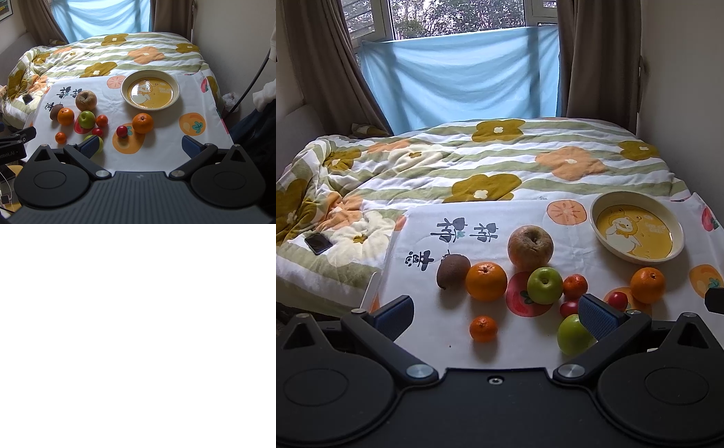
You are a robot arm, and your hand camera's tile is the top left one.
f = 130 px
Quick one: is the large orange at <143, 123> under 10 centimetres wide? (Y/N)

Y

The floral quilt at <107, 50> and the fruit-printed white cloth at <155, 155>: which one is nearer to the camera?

the fruit-printed white cloth

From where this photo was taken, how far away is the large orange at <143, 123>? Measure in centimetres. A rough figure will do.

33 centimetres

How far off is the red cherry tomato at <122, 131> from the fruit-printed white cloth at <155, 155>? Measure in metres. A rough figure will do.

0.11 metres

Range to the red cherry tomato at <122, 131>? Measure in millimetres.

340 millimetres

